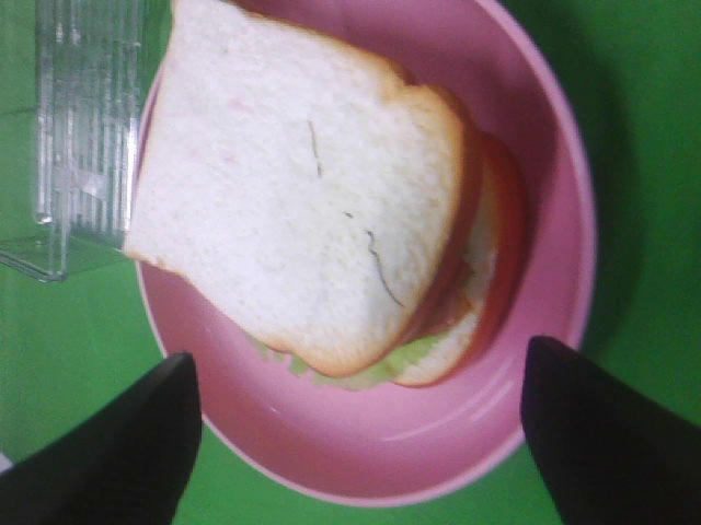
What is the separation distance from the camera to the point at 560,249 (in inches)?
6.72

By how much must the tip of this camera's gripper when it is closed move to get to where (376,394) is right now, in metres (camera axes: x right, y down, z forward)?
(0.011, 0.033, 0.113)

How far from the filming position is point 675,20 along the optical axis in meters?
0.163

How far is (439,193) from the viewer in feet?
0.518

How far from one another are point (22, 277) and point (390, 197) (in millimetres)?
357

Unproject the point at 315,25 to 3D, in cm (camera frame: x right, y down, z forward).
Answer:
(-1.4, -8.8, 22.3)

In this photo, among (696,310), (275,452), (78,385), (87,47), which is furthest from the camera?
(78,385)

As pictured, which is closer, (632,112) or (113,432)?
(113,432)

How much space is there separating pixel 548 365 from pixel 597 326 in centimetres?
9.1

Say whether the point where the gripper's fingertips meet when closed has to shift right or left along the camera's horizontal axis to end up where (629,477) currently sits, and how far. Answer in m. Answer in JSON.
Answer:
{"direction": "right", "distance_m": 0.040}

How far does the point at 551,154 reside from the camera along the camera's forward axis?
6.65 inches

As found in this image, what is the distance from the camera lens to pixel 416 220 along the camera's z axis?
163 mm

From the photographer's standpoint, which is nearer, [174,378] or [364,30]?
[174,378]

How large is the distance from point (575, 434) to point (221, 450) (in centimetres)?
24.6

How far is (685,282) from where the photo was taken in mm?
169

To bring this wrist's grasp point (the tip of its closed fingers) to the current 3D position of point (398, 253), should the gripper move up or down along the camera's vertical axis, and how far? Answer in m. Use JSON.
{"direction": "up", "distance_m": 0.028}

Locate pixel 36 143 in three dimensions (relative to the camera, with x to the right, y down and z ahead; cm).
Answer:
(-21.4, -6.8, 37.7)

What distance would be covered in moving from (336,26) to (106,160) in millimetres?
182

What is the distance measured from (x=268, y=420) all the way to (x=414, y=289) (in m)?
0.121

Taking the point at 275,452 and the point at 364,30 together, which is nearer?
the point at 364,30

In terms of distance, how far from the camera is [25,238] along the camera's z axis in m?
0.394

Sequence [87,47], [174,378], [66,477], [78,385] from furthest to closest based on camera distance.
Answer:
[78,385], [87,47], [174,378], [66,477]

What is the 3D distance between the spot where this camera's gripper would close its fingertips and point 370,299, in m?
0.056

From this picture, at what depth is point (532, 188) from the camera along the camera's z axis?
0.179m

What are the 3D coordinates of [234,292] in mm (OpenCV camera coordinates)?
(-43, 19, 205)

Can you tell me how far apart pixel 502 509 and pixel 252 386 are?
12.1cm

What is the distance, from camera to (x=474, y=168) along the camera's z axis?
16.1 cm
